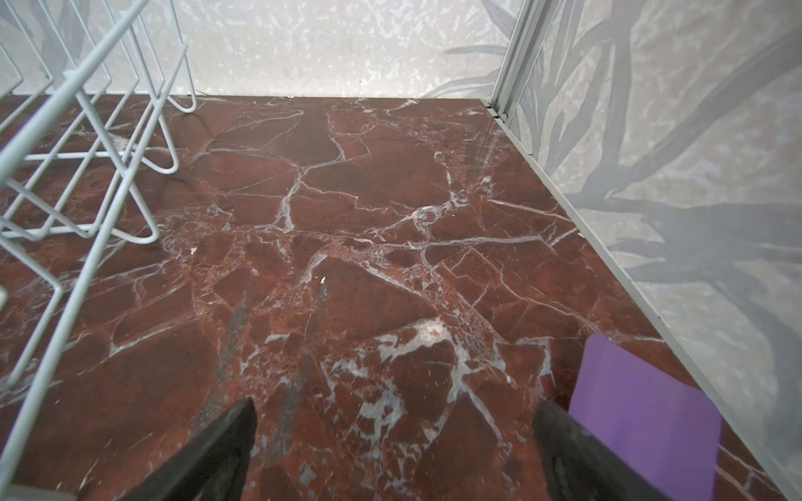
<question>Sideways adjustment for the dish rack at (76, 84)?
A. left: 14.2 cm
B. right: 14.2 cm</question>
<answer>A.</answer>
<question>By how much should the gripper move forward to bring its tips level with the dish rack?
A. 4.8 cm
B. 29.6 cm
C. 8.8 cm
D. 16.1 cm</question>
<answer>C.</answer>
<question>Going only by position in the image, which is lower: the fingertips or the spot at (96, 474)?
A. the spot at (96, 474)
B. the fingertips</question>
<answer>A.</answer>
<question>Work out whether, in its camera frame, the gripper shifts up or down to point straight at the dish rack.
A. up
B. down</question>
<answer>A.</answer>
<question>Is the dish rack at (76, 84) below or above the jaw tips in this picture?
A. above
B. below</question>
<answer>A.</answer>
